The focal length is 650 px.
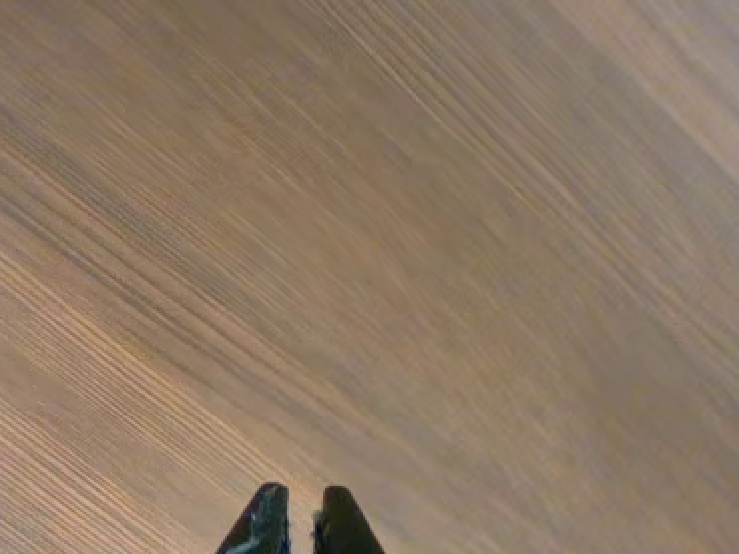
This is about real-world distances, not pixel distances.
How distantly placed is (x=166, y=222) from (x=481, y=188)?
15.4 centimetres

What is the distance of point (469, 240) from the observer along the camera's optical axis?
322mm

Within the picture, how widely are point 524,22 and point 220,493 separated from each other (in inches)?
11.08

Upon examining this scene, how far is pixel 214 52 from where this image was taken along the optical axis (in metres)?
0.288

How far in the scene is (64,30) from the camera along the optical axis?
266 mm

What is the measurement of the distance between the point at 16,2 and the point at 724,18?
15.34 inches

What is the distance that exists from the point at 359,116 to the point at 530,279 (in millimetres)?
117

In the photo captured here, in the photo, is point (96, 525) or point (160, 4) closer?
point (96, 525)

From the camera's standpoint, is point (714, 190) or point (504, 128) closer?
point (504, 128)

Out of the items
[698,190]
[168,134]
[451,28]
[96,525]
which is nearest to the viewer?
[96,525]

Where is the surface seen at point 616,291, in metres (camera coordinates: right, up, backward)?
(0.128, -0.008, -0.349)

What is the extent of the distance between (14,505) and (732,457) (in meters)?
0.354

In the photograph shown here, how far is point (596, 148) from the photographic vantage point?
0.357m

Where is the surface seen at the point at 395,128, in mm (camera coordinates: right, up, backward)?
(12, 72, -316)

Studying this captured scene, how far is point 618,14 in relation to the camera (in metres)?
0.377

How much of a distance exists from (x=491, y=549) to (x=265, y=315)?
0.151 metres

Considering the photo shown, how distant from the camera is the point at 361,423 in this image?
28.9 cm

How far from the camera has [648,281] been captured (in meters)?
0.357

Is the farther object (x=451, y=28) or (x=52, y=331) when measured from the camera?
(x=451, y=28)

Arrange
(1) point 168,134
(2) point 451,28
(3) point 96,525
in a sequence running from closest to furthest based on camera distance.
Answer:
(3) point 96,525, (1) point 168,134, (2) point 451,28

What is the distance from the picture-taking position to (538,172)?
342mm

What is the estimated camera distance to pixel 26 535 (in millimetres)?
234

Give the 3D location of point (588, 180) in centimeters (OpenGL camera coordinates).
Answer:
(11.5, 5.1, -35.3)
